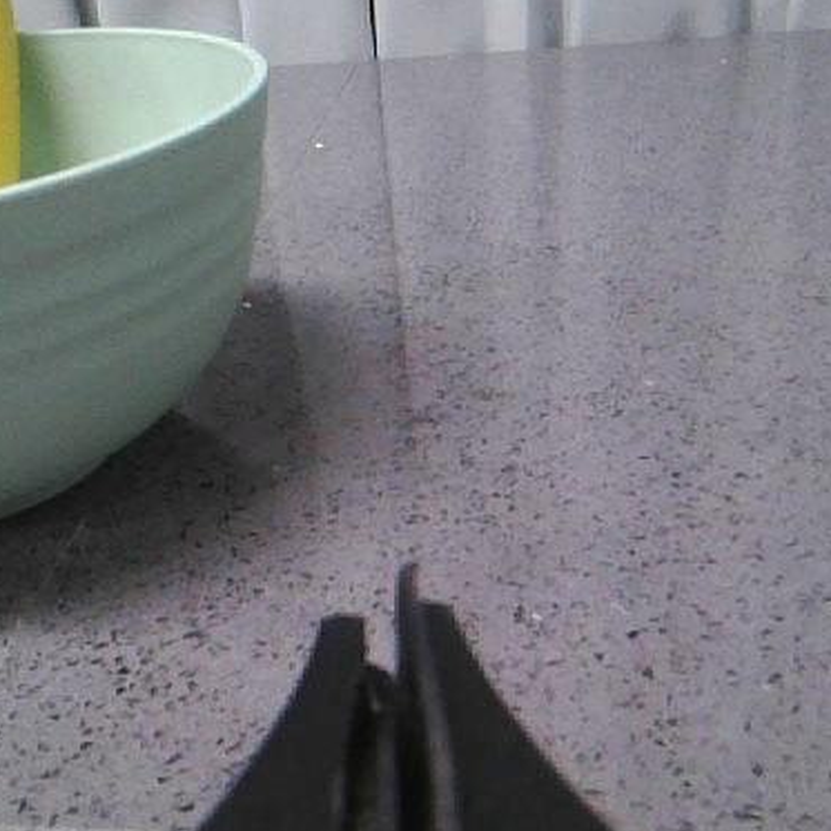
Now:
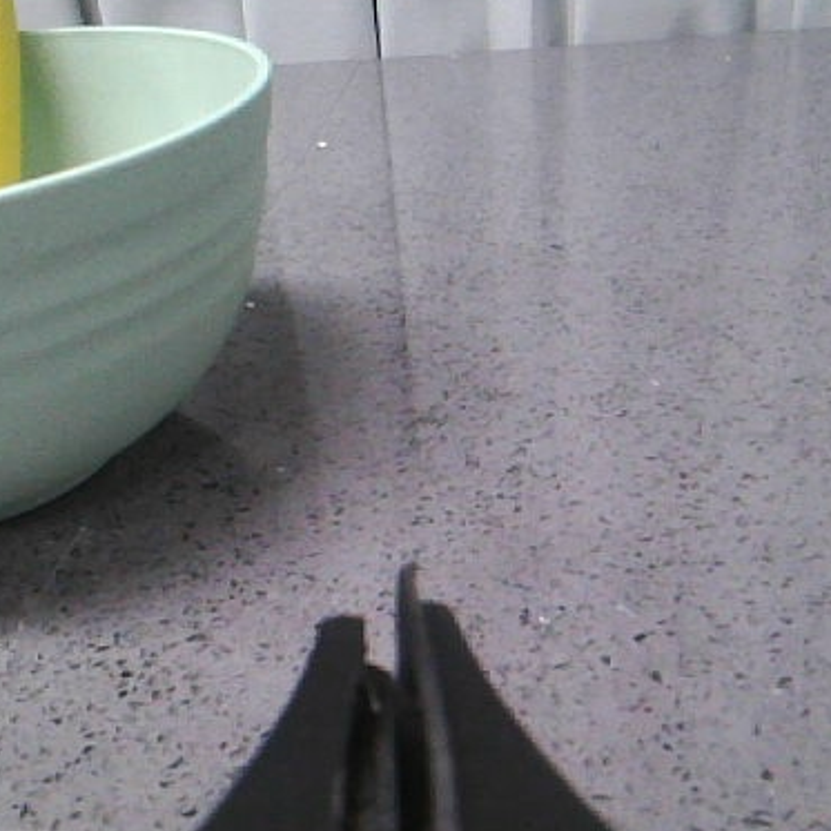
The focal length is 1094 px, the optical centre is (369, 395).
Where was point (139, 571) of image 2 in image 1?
[136, 569]
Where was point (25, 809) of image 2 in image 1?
[24, 804]
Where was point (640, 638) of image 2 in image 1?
[633, 635]
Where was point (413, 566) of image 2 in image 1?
[411, 567]
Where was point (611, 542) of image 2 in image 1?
[604, 540]
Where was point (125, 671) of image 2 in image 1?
[123, 668]
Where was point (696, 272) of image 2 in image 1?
[690, 273]
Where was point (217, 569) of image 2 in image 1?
[213, 567]
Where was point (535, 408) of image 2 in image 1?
[530, 408]
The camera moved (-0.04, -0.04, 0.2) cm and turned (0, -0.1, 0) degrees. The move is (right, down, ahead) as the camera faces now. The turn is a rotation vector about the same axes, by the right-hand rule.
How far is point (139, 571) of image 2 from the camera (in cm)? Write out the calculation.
Same point in image 1: (136, 569)
Lens distortion: small
Corrected for the turn = (136, 569) rotated by (0, 0.1, 0) degrees = (138, 569)
Disparity in y = 569 − 571 = -2 px, too small to triangulate
Depth by eye ≈ 26.0 cm
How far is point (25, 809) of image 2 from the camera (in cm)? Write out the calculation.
Same point in image 1: (24, 804)
Lens distortion: small
Corrected for the turn = (24, 804) rotated by (0, 0.1, 0) degrees = (26, 804)
Disparity in y = 804 − 809 = -5 px, too small to triangulate
Depth by eye ≈ 20.2 cm
